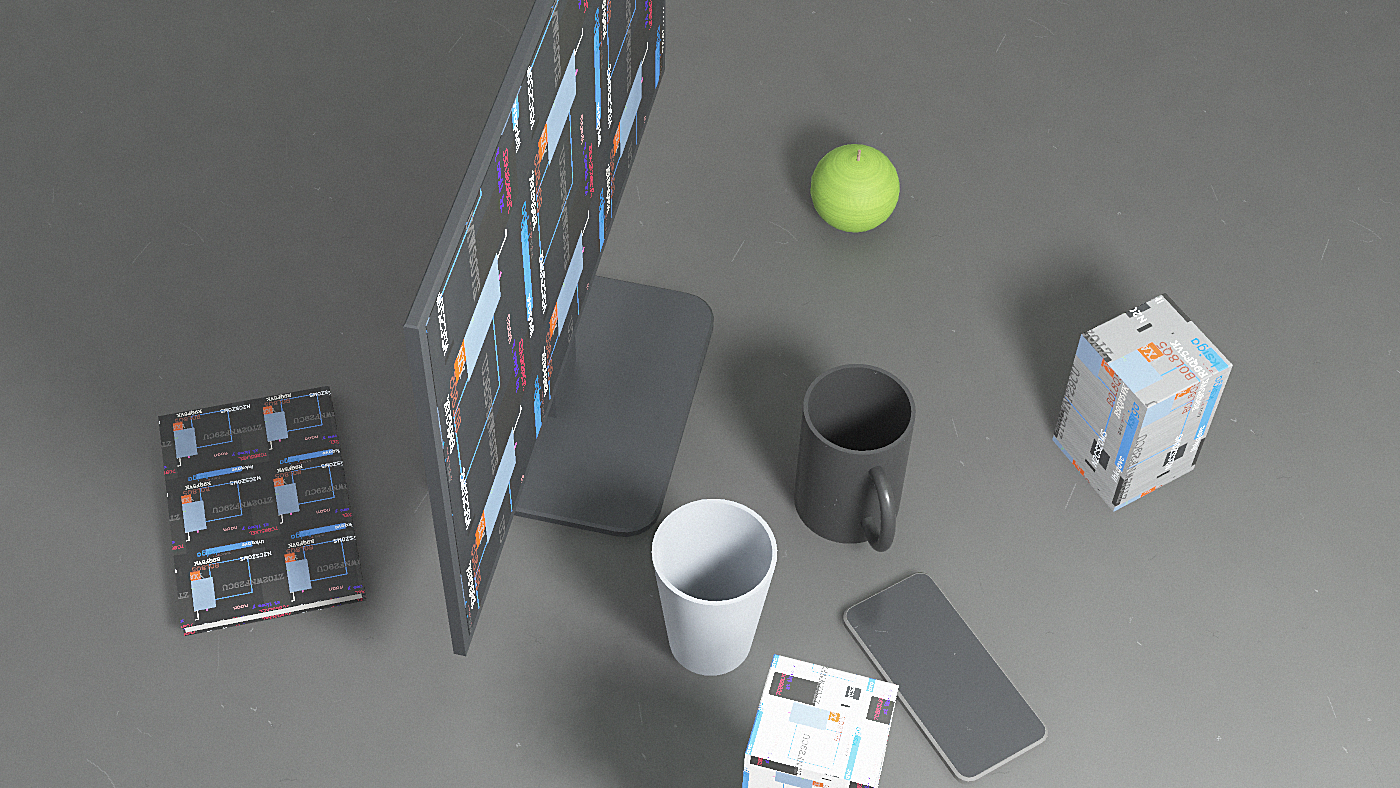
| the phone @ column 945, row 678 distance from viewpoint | 4.4ft. |
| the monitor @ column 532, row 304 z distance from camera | 4.2ft. |
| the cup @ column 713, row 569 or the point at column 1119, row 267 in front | The cup @ column 713, row 569. |
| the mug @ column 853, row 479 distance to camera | 4.5ft. |
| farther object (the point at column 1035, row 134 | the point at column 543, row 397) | The point at column 1035, row 134. |
